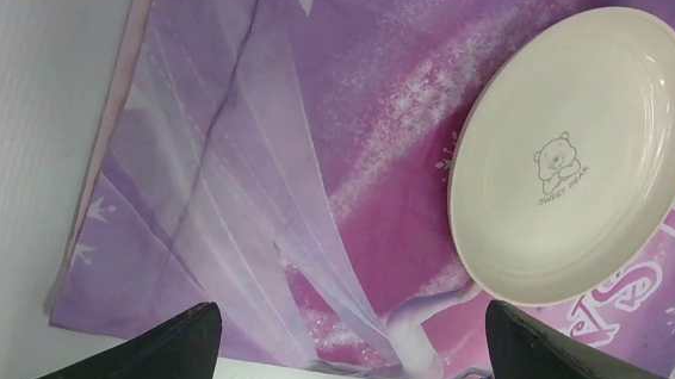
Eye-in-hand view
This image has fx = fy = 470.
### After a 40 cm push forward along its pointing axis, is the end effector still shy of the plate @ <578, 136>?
no

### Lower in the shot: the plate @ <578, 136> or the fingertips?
the fingertips

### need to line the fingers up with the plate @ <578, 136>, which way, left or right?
right

